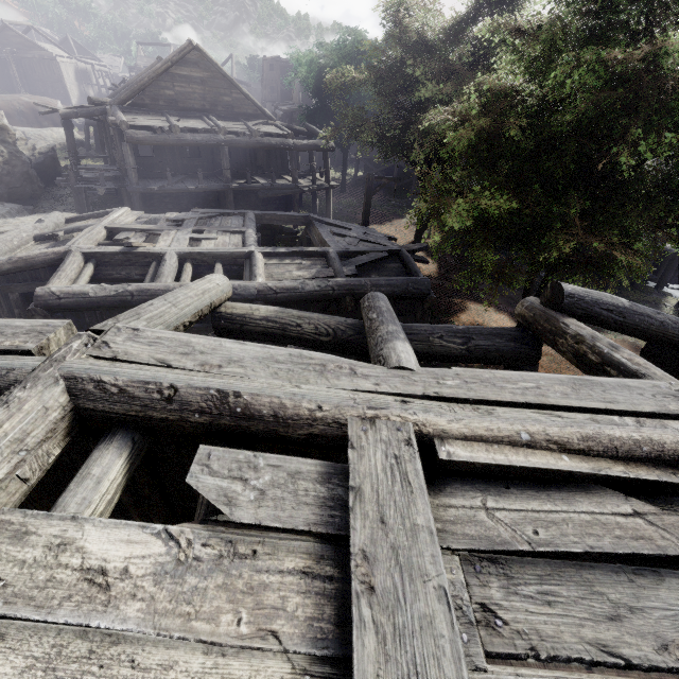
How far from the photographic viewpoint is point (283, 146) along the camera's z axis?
19781mm

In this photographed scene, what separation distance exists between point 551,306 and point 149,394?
445cm

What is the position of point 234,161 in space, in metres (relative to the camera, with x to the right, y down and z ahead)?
(-6.34, -10.79, 20.61)

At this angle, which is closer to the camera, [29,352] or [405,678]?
[405,678]

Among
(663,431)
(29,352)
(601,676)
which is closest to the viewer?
(601,676)

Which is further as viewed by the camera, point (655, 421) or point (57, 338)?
point (57, 338)

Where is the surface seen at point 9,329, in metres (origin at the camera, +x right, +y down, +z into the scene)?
(-2.40, -0.07, 2.47)

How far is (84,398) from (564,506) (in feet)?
9.18

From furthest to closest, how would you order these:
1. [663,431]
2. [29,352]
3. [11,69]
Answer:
[11,69]
[29,352]
[663,431]

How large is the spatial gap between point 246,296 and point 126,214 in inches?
297

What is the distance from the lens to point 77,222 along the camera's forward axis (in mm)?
11906

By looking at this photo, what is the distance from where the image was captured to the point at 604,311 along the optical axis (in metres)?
4.07

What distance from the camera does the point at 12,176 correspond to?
62.5 ft

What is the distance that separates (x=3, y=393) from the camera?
2.04m

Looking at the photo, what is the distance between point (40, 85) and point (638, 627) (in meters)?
71.5

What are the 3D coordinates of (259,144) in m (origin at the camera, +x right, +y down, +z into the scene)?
(-4.48, -10.90, 19.00)

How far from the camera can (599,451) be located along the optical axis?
204 cm

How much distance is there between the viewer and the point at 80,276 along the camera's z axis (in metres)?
8.13

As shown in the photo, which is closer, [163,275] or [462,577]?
[462,577]

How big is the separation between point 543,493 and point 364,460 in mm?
1021

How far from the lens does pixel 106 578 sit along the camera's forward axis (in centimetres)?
138

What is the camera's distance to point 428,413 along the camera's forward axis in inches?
81.7

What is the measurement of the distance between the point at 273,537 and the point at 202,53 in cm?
2348
